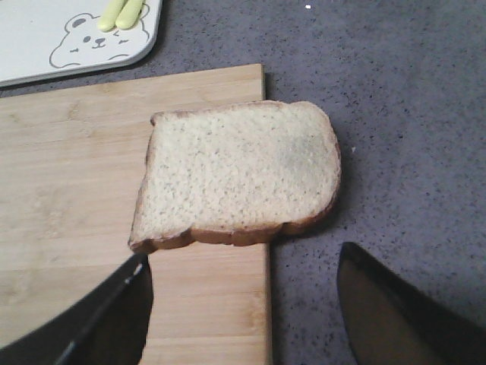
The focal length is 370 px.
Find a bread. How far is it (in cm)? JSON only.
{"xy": [240, 174], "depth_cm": 25.3}
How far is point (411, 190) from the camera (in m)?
0.257
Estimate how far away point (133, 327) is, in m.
0.097
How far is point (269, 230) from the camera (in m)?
0.228
